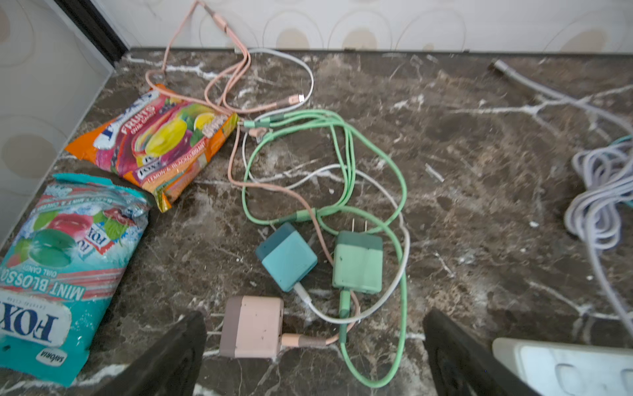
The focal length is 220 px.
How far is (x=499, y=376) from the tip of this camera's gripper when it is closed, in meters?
0.062

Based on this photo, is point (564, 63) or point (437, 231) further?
point (564, 63)

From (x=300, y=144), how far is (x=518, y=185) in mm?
247

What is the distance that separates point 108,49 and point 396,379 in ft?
1.975

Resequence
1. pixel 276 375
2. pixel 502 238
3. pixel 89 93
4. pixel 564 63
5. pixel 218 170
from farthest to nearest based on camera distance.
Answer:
pixel 89 93 > pixel 564 63 > pixel 218 170 > pixel 502 238 > pixel 276 375

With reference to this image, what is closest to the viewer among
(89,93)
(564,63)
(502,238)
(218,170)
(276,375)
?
(276,375)

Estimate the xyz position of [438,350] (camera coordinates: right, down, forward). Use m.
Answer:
(0.048, 0.054, 0.084)

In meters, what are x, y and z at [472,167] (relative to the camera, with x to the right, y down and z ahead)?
(0.181, -0.033, 0.252)

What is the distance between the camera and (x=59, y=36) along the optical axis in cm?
33.8

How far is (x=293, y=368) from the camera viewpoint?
18.6 centimetres

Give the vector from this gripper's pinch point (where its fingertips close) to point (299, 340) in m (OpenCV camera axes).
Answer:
(-0.011, 0.056, 0.083)

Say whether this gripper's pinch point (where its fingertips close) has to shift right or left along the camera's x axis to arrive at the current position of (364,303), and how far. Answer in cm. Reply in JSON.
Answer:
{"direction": "right", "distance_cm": 4.8}

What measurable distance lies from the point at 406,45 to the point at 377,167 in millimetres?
239

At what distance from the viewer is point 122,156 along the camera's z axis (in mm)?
245

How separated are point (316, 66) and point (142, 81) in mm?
268

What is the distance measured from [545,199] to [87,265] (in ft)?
1.503

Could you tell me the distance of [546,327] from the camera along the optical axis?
188 mm

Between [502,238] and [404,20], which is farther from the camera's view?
[404,20]

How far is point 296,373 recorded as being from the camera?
0.185 m

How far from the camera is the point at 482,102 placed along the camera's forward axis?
0.288 metres

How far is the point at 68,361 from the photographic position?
0.185m

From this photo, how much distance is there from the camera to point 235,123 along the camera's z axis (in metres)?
0.272

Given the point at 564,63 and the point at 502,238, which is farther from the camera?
the point at 564,63

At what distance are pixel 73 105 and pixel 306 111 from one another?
390mm

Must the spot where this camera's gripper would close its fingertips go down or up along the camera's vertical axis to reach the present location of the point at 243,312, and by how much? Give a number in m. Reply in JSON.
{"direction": "down", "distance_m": 0.036}

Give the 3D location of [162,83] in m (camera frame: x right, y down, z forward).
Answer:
(-0.229, -0.162, 0.335)

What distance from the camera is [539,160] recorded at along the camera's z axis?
0.822ft
